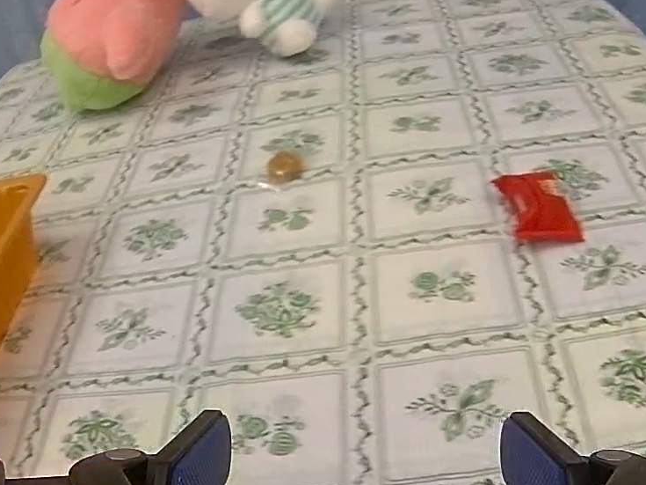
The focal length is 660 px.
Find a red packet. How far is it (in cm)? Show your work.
Position in the image: (537, 208)
Edge pixels: (511, 220), (567, 197)
Apparent size = √((567 - 511)² + (220 - 197)²) = 61 px
True size ≈ 4.0 cm
Depth = focal length × true size / apparent size = 660 × 4.0 / 61 = 43.3 cm
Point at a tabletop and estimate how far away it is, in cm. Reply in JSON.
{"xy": [633, 363], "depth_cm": 33.0}
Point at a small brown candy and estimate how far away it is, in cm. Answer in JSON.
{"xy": [282, 167], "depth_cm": 49.3}
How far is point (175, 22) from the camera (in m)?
0.635
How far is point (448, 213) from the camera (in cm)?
44.4
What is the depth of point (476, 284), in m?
0.391
